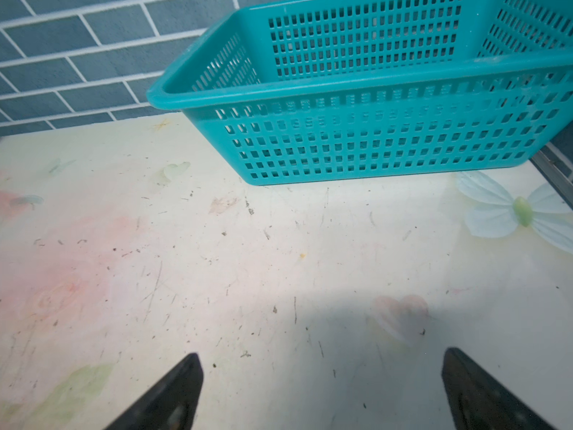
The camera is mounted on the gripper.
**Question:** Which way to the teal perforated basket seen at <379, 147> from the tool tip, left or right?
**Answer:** right

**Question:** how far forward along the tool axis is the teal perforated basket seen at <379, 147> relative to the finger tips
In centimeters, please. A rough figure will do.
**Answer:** 15

